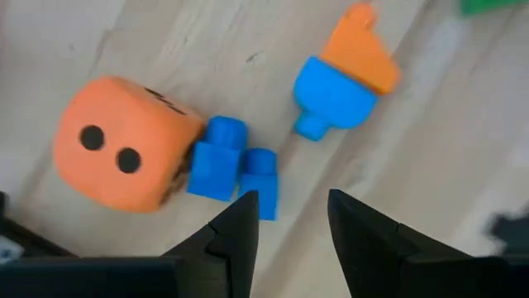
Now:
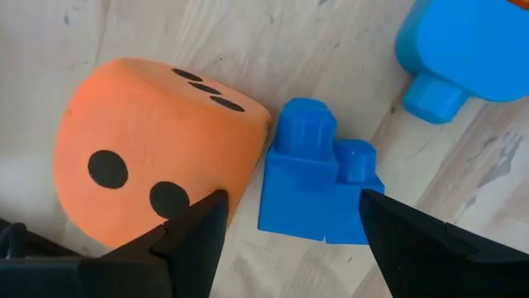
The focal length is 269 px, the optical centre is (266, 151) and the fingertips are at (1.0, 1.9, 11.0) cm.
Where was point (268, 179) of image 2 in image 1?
[196, 158]
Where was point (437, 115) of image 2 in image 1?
[312, 135]
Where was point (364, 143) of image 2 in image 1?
[269, 149]
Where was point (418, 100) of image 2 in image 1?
[302, 125]
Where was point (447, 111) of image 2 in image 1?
[317, 132]
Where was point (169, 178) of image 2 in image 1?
[132, 148]
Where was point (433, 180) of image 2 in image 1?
[318, 182]
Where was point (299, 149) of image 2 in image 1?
[219, 142]
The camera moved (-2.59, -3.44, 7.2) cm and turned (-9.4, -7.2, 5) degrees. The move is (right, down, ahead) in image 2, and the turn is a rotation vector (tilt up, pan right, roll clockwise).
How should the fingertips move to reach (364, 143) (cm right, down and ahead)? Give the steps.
Match in image 1: (269, 149)
Lens distortion: small
Without the rotation = (269, 149) rotated by (9.4, 7.2, -5) degrees = (301, 102)
Disparity in x = 301 − 364 = -63 px
Pixels from centre = 301 − 266 = 35 px
Depth = (focal length × move right − pixels from centre × move ahead) ÷ disparity = (269 × (-2.59) − 35 × 7.2) ÷ (-63) = (-696.71 − 252) ÷ (-63) = -948.71 ÷ (-63) = 15.1 cm
Right of the camera = (x − centre x) × depth ÷ focal length = (364 − 266) × 15.1 ÷ 269 = 5.5 cm
Down from the camera = (y − centre y) × depth ÷ focal length = (143 − 151) × 15.1 ÷ 269 = -0.4 cm
From the fingertips = (right, down, depth) − fingertips = (5.5, -0.4, 15.1) − (1.0, 1.9, 11.0) = (4.5, -2.3, 4.1) cm
Would closing now pinch that exact spot? no
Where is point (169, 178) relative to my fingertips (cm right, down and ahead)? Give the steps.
Match in image 1: (132, 148)
Lens distortion: small
Without the rotation = (132, 148) rotated by (9.4, 7.2, -5) degrees = (169, 115)
Disparity in y = 115 − 178 = -63 px
Pixels from centre = 115 − 151 = -36 px
Depth = (focal length × move down − pixels from centre × move ahead) ÷ disparity = (269 × (-3.44) − (-36) × 7.2) ÷ (-63) = (-925.36 − (-259.2)) ÷ (-63) = -666.16 ÷ (-63) = 10.6 cm
Right of the camera = (x − centre x) × depth ÷ focal length = (169 − 266) × 10.6 ÷ 269 = -3.8 cm
Down from the camera = (y − centre y) × depth ÷ focal length = (178 − 151) × 10.6 ÷ 269 = 1.1 cm
From the fingertips = (right, down, depth) − fingertips = (-3.8, 1.1, 10.6) − (1.0, 1.9, 11.0) = (-4.8, -0.8, -0.4) cm
Would closing now pinch that exact spot? maybe
